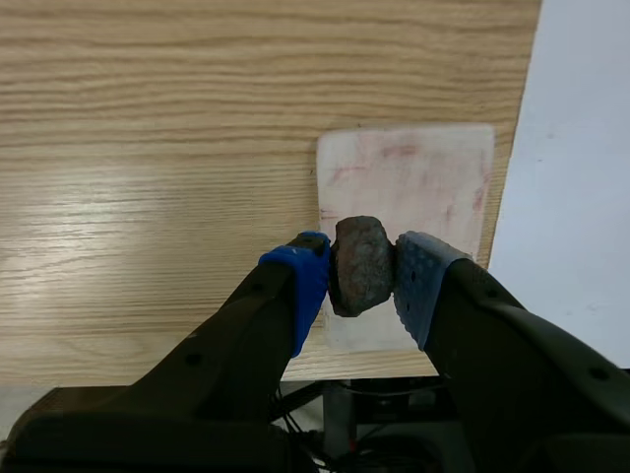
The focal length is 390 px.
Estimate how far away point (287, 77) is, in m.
0.132
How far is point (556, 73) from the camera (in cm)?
13.3
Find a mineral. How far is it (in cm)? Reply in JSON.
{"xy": [361, 258], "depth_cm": 12.6}
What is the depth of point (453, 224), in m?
0.148
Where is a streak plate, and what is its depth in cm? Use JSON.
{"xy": [412, 182], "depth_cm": 13.9}
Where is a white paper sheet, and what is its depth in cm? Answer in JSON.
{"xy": [580, 148], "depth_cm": 14.7}
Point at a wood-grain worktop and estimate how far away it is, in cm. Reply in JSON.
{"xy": [147, 127], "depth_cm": 13.9}
